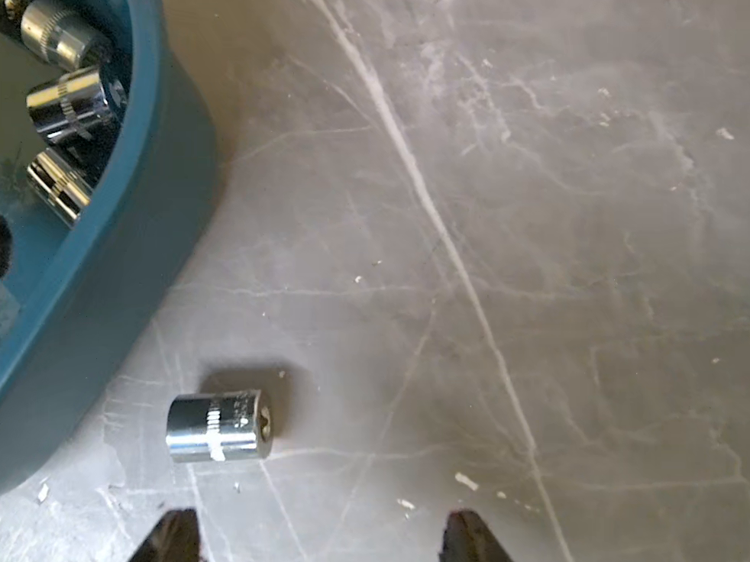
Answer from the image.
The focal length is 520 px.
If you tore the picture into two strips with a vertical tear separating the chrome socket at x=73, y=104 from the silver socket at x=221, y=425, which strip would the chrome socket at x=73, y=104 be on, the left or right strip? Left
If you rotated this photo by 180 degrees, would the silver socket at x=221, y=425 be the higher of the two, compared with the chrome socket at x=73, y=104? Yes
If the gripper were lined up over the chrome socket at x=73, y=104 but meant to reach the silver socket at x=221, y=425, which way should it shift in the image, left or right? Right
